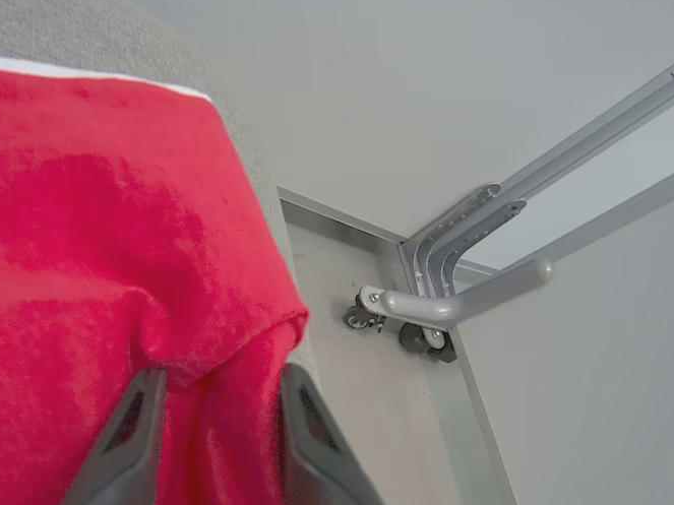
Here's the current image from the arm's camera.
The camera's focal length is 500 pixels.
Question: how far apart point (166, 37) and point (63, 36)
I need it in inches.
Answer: 2.8 inches.

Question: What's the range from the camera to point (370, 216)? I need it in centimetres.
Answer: 87.7 centimetres.

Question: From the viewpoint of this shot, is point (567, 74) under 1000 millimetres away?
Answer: Yes.

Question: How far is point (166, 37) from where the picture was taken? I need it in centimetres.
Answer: 27.5 centimetres.

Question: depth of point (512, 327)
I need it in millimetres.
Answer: 776 millimetres.

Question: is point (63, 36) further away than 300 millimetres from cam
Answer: No.

